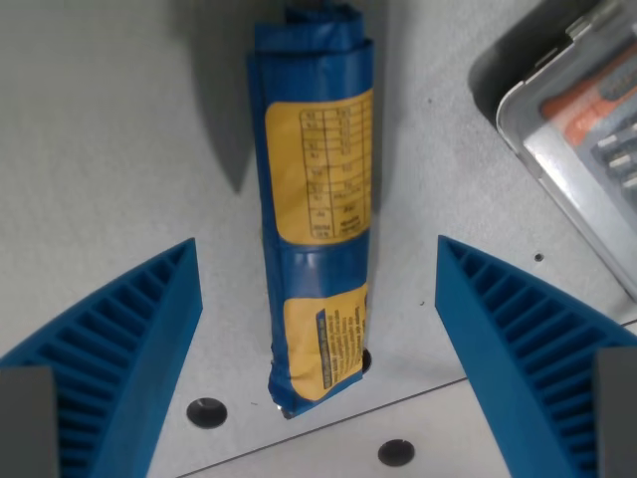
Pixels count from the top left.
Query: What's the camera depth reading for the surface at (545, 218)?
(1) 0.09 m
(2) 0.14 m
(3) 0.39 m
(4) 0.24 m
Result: 4
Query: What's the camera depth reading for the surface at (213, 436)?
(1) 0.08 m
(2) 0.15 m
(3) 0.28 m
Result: 3
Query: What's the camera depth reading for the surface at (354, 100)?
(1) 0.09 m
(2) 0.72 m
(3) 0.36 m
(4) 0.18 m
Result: 4
